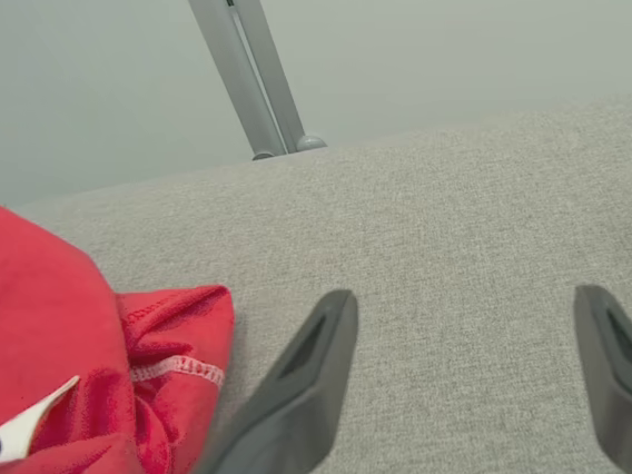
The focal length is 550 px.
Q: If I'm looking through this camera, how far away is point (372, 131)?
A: around 73.4 cm
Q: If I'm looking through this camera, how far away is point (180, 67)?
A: around 70.4 cm
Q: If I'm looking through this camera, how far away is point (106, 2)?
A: around 67.3 cm
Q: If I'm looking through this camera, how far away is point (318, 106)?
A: around 72.6 cm
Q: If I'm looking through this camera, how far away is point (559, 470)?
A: around 16.1 cm
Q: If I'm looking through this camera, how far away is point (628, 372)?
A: around 7.6 cm
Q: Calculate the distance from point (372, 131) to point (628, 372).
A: around 67.7 cm
